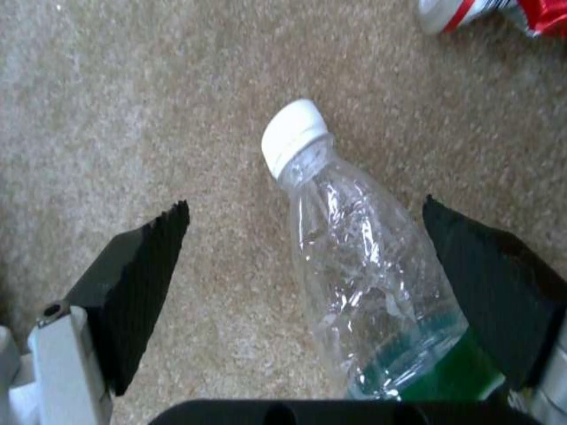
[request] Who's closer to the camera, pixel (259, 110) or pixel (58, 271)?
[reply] pixel (259, 110)
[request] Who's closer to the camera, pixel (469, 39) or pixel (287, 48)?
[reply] pixel (469, 39)
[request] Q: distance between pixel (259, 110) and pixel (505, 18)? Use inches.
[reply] 5.3
